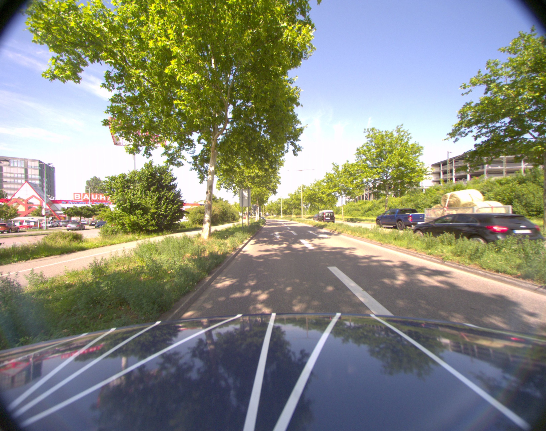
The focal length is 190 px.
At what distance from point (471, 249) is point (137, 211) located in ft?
61.9

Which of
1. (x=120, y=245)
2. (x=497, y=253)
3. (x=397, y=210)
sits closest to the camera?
(x=497, y=253)

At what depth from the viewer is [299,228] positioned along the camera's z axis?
21.9 m

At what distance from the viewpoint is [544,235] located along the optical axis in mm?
5199

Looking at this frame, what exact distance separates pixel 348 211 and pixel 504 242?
7254 centimetres

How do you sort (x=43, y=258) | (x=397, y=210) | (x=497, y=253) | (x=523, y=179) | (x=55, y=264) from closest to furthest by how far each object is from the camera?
(x=497, y=253) → (x=55, y=264) → (x=43, y=258) → (x=523, y=179) → (x=397, y=210)

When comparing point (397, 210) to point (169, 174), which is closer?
point (169, 174)

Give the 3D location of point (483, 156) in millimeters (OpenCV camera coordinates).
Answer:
(14325, -4183, 13143)

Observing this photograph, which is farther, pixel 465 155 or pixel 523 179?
pixel 523 179

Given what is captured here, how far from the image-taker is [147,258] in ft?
18.1

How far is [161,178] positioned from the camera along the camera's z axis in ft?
57.9

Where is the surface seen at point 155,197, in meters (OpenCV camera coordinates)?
(-10.36, -1.76, 16.73)

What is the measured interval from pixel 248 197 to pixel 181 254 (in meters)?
12.6

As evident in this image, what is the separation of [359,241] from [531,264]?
678 cm

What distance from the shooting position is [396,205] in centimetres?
4374

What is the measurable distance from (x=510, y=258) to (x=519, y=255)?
0.18 metres

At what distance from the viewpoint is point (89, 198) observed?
78.6 meters

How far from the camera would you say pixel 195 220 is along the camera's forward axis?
2639cm

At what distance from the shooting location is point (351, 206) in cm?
7174

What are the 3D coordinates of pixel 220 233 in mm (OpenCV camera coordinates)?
(-4733, 1413, 16862)

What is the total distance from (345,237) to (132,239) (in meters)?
14.0

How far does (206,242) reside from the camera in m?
9.78

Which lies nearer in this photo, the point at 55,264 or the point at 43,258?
the point at 55,264
